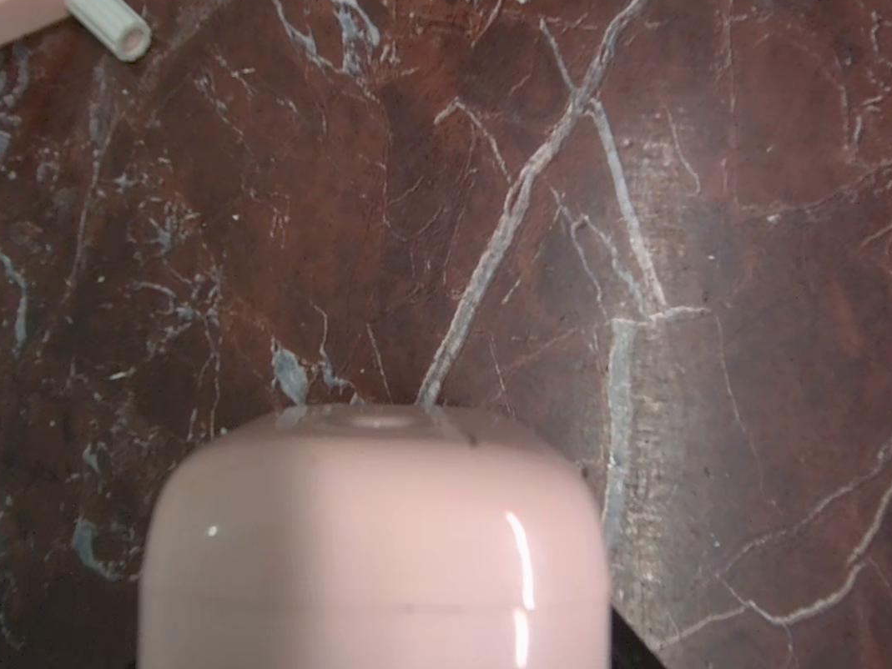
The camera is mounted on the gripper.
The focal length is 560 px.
> how far to the pink sharpener at <372, 626> from the fingertips
Use centimetres. Just the number.
4.2
